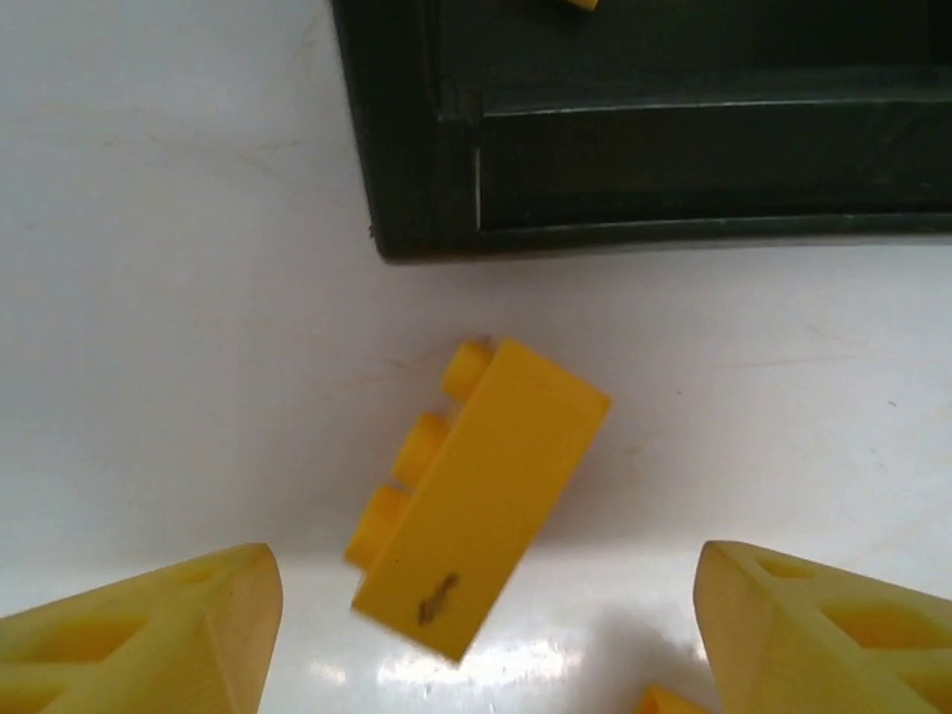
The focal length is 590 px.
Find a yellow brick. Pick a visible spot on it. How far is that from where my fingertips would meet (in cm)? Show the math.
Where the fingertips would meet: pixel (486, 573), depth ~ 9.4 cm
Yellow brick: pixel (484, 499), depth ~ 8.7 cm
Ahead = object depth - fingertip depth = 8.7 - 9.4 = -0.7 cm
Right of the fingertips ~ 0.0 cm
Down from the fingertips ~ -1.4 cm
Total distance = sqrt(ahead**2 + right**2 + down**2) = sqrt((-0.7)**2 + 0.0**2 + (-1.4)**2) = 1.6 cm
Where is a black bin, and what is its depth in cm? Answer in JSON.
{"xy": [670, 134], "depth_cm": 7.7}
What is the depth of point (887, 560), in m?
0.124
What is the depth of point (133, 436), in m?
0.116
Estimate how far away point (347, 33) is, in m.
0.060
